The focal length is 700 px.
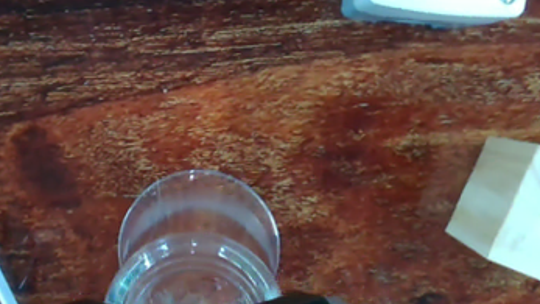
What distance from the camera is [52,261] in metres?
0.401

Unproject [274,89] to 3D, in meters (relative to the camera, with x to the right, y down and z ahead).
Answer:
(0.003, -0.035, 0.401)

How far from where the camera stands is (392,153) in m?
0.410

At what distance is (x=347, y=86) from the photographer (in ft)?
1.325

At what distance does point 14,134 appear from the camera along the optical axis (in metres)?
0.391

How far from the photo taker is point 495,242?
355 millimetres

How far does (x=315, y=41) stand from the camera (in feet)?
1.311

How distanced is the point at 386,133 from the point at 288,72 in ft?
0.215

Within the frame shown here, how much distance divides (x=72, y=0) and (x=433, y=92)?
0.210 m

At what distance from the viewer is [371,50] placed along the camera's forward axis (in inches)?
15.85

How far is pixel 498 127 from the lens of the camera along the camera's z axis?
1.354ft

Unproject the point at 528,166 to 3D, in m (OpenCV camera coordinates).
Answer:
(0.123, 0.006, 0.354)

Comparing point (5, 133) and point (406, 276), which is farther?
point (406, 276)

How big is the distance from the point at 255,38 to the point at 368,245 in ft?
0.442

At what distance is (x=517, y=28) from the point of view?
407 mm

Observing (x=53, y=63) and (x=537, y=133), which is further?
(x=537, y=133)

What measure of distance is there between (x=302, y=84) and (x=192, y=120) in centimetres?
6.6

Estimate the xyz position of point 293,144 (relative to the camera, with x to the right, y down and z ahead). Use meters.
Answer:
(0.013, -0.004, 0.405)

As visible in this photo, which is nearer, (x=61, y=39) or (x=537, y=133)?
(x=61, y=39)

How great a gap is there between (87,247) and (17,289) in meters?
0.048

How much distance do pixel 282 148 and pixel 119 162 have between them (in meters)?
0.094
